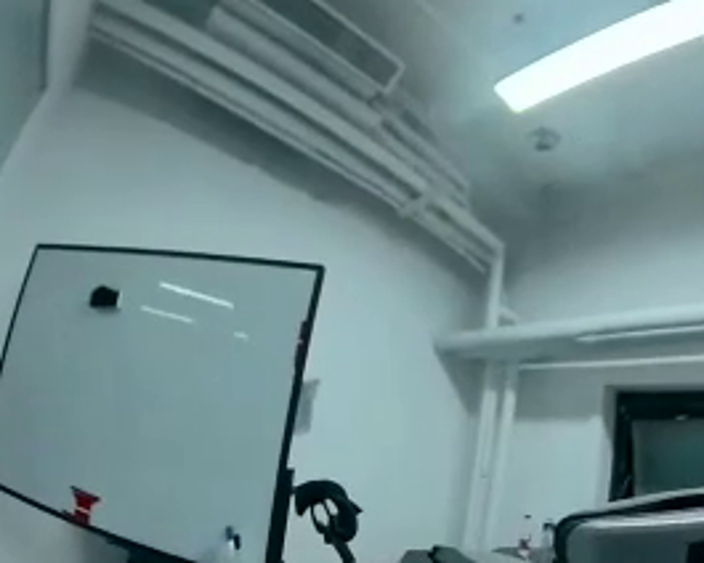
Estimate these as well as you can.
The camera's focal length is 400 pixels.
Prompt: Which is closer: the spot at column 320, row 91, the spot at column 65, row 373?
Response: The spot at column 65, row 373 is the nearer one.

Prompt: If I drew a straight line from the spot at column 251, row 150 to the spot at column 320, row 91, how long would it be?
Response: They're about 0.60m apart.

Prompt: What's the distance from my viewpoint to the spot at column 367, row 221?
Response: Roughly 2.79m from the viewpoint.

Prompt: Tell me which of the spot at column 83, row 460 and the spot at column 259, row 131 is more distant from the lens.
Response: The spot at column 259, row 131 is deeper.

Prompt: From this vantage point, how far off is the spot at column 251, row 150?
Response: Maybe 2.38m.

Prompt: Estimate how far from the lens the spot at column 665, row 120 is.
Response: Depth: 2.01m.

